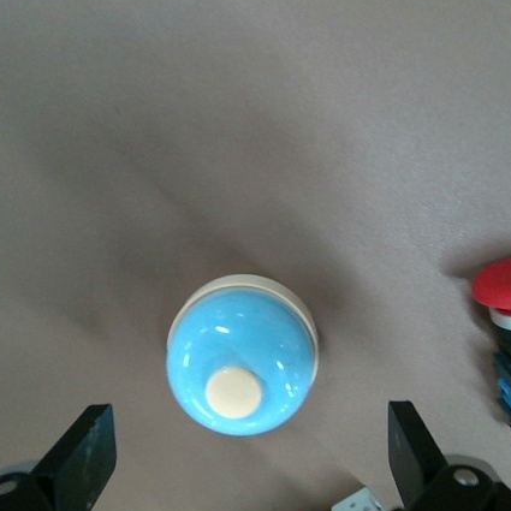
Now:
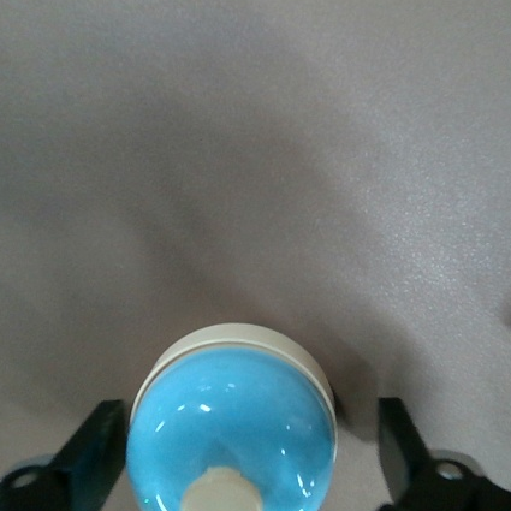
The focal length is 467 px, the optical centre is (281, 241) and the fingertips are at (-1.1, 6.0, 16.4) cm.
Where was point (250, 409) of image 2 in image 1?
[253, 330]
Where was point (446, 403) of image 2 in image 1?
[400, 333]
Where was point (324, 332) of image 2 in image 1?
[307, 279]
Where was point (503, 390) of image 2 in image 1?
[442, 323]
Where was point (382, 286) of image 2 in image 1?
[350, 246]
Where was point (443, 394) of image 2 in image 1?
[398, 327]
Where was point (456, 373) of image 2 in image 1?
[407, 311]
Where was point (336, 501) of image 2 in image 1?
[319, 408]
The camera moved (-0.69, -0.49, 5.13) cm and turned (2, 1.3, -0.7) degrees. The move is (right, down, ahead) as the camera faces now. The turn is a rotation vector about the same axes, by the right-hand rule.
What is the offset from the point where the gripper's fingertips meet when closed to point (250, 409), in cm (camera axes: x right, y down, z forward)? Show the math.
Same point in image 1: (253, 330)
Lens distortion: small
With the camera's turn undone = (253, 330) rotated by (-2, -1.3, 0.7) degrees = (241, 347)
Disparity in y = 347 − 409 = -62 px
Pixels from centre = 347 − 241 = 106 px
Depth = (focal length × move down − pixels from centre × move ahead) / disparity = (467 × (-0.49) − 106 × 5.13) / (-62) = (-228.83 − 543.78) / (-62) = -772.61 / (-62) = 12.5 cm
Right of the camera = (x − centre x) × depth / focal length = (250 − 281) × 12.5 / 467 = -0.8 cm
Down from the camera = (y − centre y) × depth / focal length = (409 − 241) × 12.5 / 467 = 4.5 cm
Offset = (right, down, depth) − fingertips = (-0.8, 4.5, 12.5) − (-1.1, 6.0, 16.4) = (0.3, -1.5, -3.9) cm
Between the fingers? no
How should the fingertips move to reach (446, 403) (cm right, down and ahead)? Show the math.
Same point in image 1: (400, 333)
Lens distortion: small
With the camera's turn undone = (400, 333) rotated by (-2, -1.3, 0.7) degrees = (388, 351)
Disparity in x = 388 − 446 = -58 px
Pixels from centre = 388 − 281 = 107 px
Depth = (focal length × move right − pixels from centre × move ahead) / disparity = (467 × (-0.69) − 107 × 5.13) / (-58) = (-322.23 − 548.91) / (-58) = -871.14 / (-58) = 15.0 cm
Right of the camera = (x − centre x) × depth / focal length = (446 − 281) × 15.0 / 467 = 5.3 cm
Down from the camera = (y − centre y) × depth / focal length = (403 − 241) × 15.0 / 467 = 5.2 cm
Offset = (right, down, depth) − fingertips = (5.3, 5.2, 15.0) − (-1.1, 6.0, 16.4) = (6.4, -0.8, -1.4) cm
Between the fingers? no
